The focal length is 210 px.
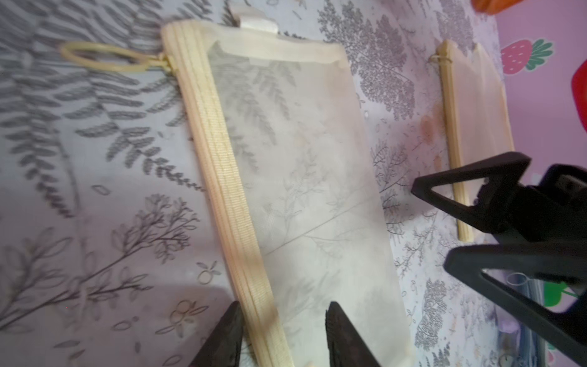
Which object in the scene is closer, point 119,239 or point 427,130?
point 119,239

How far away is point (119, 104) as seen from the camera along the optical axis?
0.257 ft

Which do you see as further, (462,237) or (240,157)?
(462,237)

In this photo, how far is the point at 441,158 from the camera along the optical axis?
0.245m

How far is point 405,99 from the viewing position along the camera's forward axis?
20.9 cm

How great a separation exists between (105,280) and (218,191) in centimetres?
4.9

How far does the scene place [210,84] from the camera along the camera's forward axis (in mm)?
95

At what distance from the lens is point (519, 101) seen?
486mm

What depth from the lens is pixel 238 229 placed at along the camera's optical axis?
3.65 inches

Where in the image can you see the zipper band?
(241,223)

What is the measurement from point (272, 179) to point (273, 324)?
6.7 cm

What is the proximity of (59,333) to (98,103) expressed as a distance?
7.3 centimetres

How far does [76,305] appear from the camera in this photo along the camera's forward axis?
0.065 metres

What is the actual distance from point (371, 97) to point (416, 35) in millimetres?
124

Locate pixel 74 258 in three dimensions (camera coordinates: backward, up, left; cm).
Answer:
(-6.7, -2.4, 7.4)

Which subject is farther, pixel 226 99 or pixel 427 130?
pixel 427 130

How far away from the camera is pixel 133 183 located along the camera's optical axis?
78 millimetres

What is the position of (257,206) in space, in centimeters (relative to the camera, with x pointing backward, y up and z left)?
(-10.5, -1.1, 1.9)
